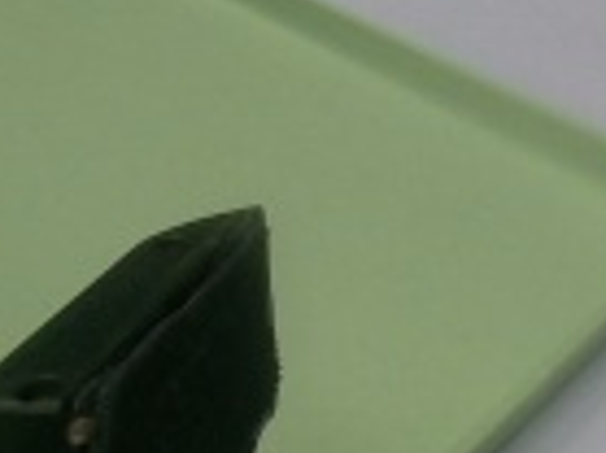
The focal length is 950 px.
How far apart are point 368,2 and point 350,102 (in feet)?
0.23

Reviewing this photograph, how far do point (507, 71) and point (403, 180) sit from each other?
0.214 ft

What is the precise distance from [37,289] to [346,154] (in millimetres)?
83

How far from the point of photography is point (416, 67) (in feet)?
0.92

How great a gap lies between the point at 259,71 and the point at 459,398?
141mm

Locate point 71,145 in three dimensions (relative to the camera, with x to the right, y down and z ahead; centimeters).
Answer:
(-6.0, -2.2, 28.3)

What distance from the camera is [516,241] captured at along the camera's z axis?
9.07 inches

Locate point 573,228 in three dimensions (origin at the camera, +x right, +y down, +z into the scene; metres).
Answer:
(0.067, 0.001, 0.231)

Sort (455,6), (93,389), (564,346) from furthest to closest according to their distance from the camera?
(455,6), (564,346), (93,389)

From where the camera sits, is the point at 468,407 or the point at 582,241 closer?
the point at 468,407

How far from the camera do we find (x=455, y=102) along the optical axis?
0.891 feet

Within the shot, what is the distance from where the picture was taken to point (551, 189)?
0.797ft

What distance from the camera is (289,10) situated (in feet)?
1.04

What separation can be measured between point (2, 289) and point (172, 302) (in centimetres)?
17.3

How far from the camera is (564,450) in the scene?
0.610 feet

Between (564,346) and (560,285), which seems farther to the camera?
(560,285)

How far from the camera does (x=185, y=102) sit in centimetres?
29.3

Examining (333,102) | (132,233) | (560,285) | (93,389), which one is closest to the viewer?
(93,389)

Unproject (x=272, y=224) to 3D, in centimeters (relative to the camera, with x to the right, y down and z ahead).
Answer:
(-0.6, -0.1, 24.9)

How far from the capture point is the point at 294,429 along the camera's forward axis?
200 millimetres

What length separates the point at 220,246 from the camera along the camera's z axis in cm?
8.8

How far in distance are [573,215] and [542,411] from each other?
2.40 inches

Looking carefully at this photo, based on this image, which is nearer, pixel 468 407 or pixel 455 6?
pixel 468 407
